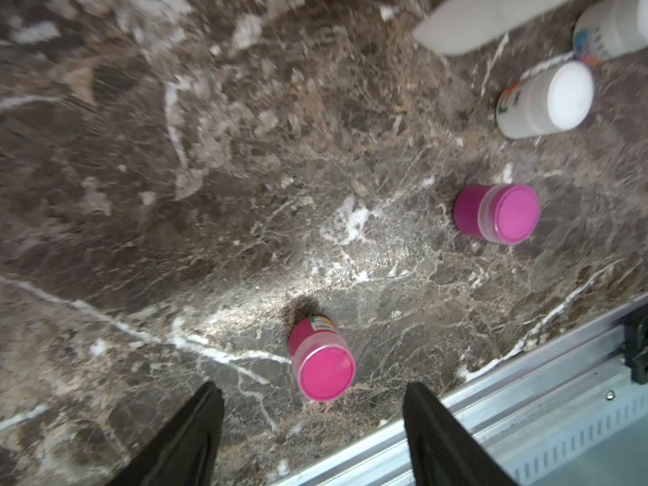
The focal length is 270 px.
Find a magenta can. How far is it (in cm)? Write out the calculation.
Position in the image: (323, 361)
Opposite edges: (293, 372), (346, 345)
Span in pixels = sqrt((346 - 293)^2 + (372 - 345)^2) = 59 px
Real span ≈ 3.2 cm
Distance = focal length * real span / span in pixels = 270 * 3.2 / 59 = 14.6 cm
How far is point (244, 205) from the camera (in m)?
0.153
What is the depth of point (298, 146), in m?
0.154
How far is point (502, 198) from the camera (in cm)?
15.5
